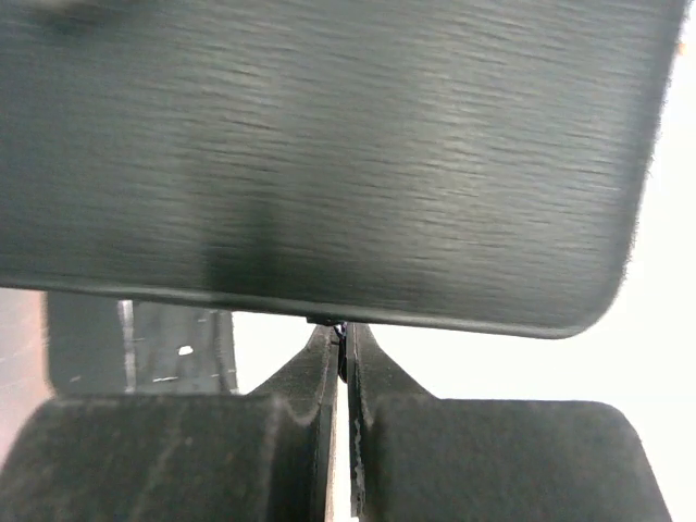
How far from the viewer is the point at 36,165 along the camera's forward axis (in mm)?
81

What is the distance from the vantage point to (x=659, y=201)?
0.436 meters

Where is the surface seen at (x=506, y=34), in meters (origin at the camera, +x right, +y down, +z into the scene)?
(0.032, -0.047, 0.085)

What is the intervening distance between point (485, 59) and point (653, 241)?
44.4 centimetres

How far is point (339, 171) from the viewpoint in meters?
0.088

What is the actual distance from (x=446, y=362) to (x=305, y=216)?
30.8 cm

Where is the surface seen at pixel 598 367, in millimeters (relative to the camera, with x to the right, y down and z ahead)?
(236, 95, 399)

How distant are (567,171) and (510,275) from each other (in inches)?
0.99

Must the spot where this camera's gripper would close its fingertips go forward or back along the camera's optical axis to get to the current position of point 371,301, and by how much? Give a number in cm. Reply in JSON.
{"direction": "back", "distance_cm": 5.7}

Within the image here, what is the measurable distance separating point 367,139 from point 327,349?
0.165 feet

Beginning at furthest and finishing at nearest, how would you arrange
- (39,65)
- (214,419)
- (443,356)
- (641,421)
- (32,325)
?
(641,421)
(443,356)
(32,325)
(39,65)
(214,419)

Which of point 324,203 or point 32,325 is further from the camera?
point 32,325

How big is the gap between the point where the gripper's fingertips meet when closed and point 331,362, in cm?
5.2

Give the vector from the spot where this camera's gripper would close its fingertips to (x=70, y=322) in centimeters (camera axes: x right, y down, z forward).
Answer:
(-20.2, 2.2, 15.9)

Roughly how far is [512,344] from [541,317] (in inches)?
12.30

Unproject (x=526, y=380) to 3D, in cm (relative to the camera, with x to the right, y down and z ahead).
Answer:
(16.0, 10.3, 38.2)

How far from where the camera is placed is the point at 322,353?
0.331ft

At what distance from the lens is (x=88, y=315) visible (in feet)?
1.023

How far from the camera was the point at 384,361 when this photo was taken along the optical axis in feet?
0.317

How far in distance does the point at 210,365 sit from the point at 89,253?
262 millimetres

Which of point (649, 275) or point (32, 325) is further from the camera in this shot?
point (649, 275)

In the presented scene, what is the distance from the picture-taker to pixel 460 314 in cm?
9.3

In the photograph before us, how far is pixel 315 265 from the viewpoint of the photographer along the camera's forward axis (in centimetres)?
9.2

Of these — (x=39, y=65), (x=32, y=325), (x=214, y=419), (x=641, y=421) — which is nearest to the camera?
(x=214, y=419)

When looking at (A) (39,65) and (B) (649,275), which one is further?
(B) (649,275)

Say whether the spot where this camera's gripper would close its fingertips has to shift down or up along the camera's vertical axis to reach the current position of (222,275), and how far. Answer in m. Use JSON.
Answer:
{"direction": "up", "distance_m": 0.017}

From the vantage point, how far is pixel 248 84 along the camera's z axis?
84 mm
